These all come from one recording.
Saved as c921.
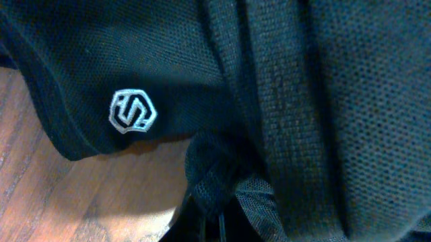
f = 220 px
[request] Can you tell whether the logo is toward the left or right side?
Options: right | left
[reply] left
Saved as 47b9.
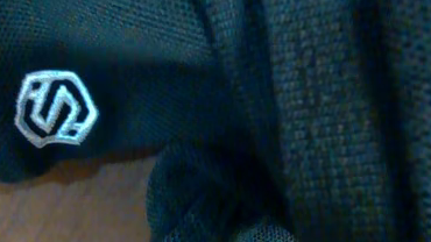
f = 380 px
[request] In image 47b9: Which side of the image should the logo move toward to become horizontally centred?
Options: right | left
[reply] right
